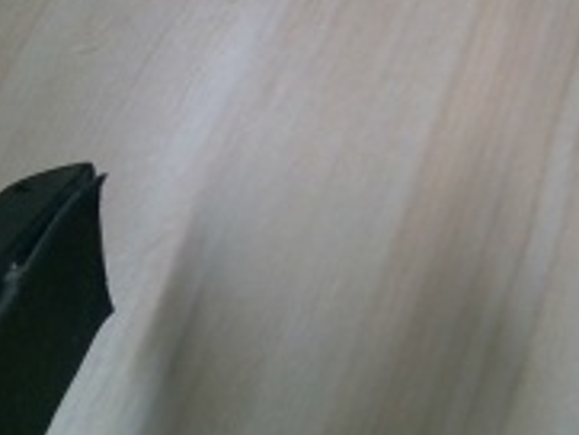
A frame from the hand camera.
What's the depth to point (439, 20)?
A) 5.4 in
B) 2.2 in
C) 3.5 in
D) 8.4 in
A)
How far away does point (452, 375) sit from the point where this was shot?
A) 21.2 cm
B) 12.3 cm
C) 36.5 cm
B)
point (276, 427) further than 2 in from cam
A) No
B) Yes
B)
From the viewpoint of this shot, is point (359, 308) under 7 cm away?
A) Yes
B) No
B)
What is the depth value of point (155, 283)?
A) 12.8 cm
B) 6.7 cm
A)
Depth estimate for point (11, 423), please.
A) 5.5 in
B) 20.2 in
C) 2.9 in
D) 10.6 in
C)
